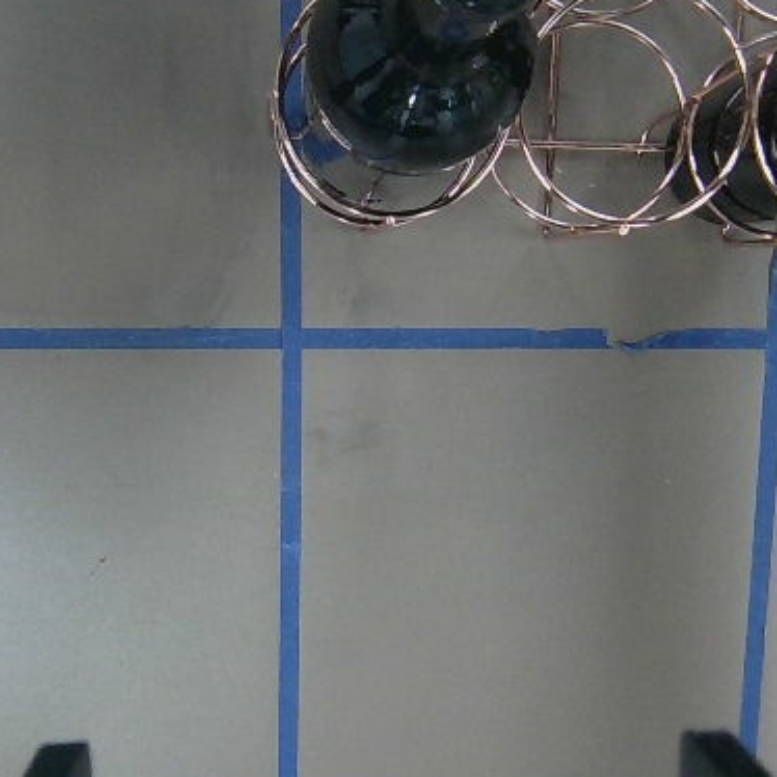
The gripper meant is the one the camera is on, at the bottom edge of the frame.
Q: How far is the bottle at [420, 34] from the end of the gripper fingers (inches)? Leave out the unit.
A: 7.1
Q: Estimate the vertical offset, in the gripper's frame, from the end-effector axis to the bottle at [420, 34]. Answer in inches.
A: up by 5.8
